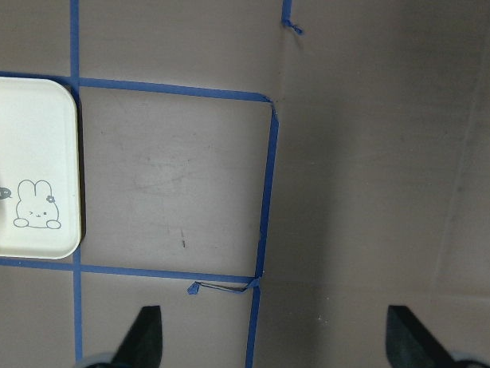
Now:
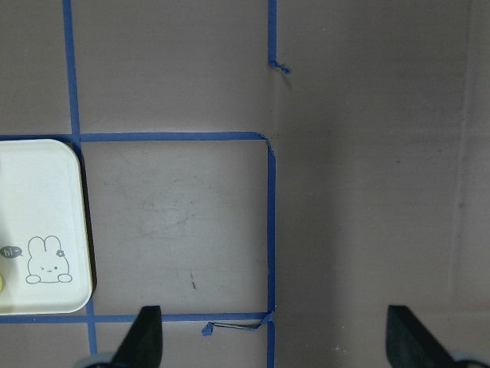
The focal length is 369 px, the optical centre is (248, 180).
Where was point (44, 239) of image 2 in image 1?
[34, 183]
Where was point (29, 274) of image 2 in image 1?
[18, 217]
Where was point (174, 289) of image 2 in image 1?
[163, 246]
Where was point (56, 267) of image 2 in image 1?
[45, 213]
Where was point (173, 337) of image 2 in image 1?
[158, 292]
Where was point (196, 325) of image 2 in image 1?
[182, 283]
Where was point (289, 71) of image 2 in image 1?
[302, 32]
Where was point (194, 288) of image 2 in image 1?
[184, 247]
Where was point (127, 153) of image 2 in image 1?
[127, 103]
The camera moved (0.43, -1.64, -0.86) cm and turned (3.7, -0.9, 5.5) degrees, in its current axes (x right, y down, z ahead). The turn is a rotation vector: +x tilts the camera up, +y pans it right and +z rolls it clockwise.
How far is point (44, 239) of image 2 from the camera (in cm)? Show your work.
Same point in image 1: (34, 183)
Lens distortion: small
Corrected for the turn = (34, 183) rotated by (-3.7, 0.9, -5.5) degrees = (43, 227)
Disparity in y = 227 - 239 = -12 px
Pixels from centre = 227 - 180 = 47 px
Depth = (focal length × move down - pixels from centre × move ahead) / disparity = (369 × (-1.64) - 47 × (-0.86)) / (-12) = (-605.16 - (-40.42)) / (-12) = -564.74 / (-12) = 47.1 cm
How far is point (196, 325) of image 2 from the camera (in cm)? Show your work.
Same point in image 1: (182, 283)
Lens distortion: small
Corrected for the turn = (182, 283) rotated by (-3.7, 0.9, -5.5) degrees = (198, 315)
Disparity in y = 315 - 325 = -10 px
Pixels from centre = 315 - 180 = 135 px
Depth = (focal length × move down - pixels from centre × move ahead) / disparity = (369 × (-1.64) - 135 × (-0.86)) / (-10) = (-605.16 - (-116.1)) / (-10) = -489.06 / (-10) = 48.9 cm
